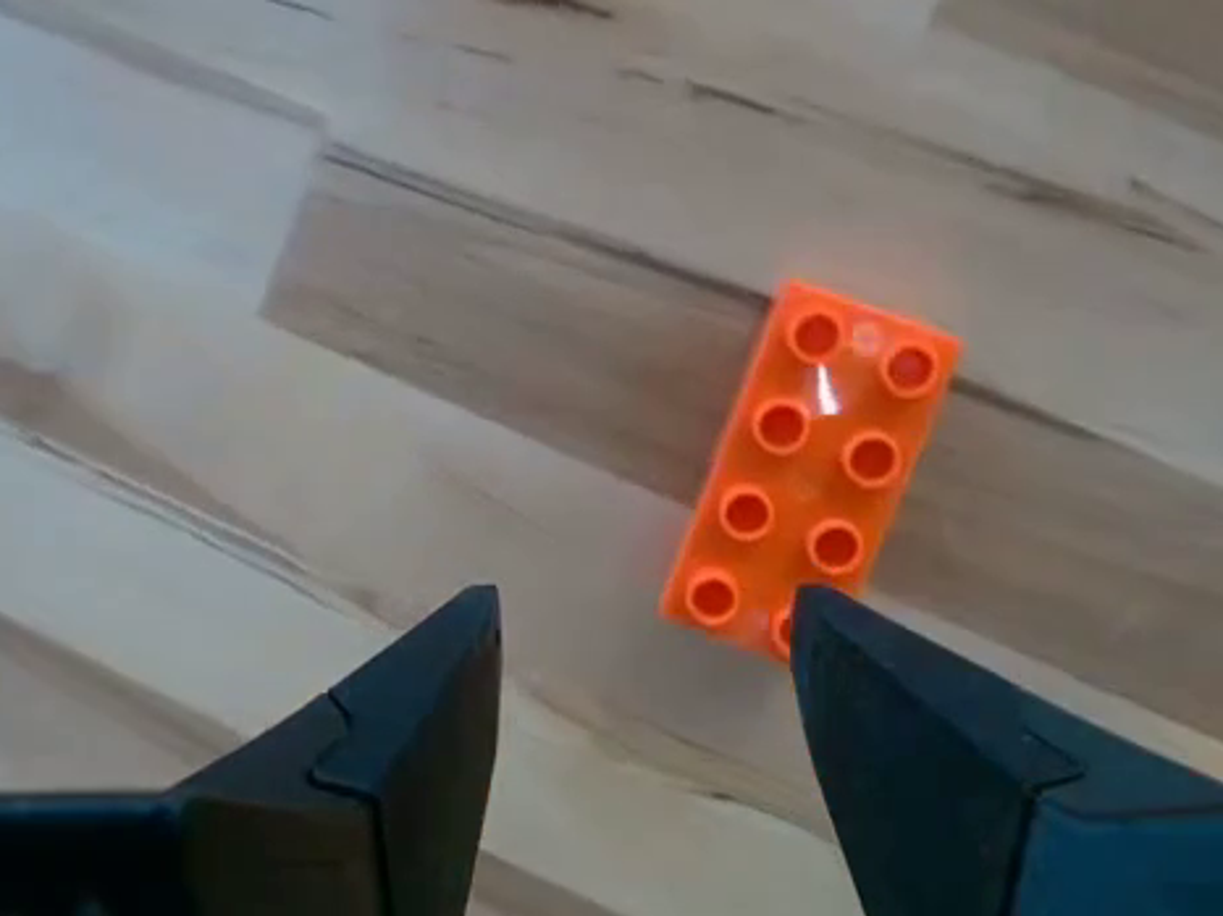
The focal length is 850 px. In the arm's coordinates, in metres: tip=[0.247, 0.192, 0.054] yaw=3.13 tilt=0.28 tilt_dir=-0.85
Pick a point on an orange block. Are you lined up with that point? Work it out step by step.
Orange block: at (812, 473)
Spot straight below the gripper: (679, 543)
Gap right in the picture ≈ 0.023 m
Gap up in the picture ≈ 0.013 m
Picture right, in the arm's axes = (cos(yaw), sin(yaw)) = (cos(3.13), sin(3.13)) = (-1.000, 0.012)
Picture up, in the arm's axes = (-sin(yaw), cos(yaw)) = (-0.012, -1.000)
Move = gap right × picture right + gap up × picture up = 0.023 × (-1.000, 0.012) + 0.013 × (-0.012, -1.000) = (-0.023, -0.013) m
Target = tip + move = (0.247, 0.192) + (-0.023, -0.013) = (0.224, 0.179) m
Length of the move = √((-0.023)² + (-0.013)²) = 0.026 m
Lined up (within 0.02 m)? 0.026 ≥ 0.02, so no
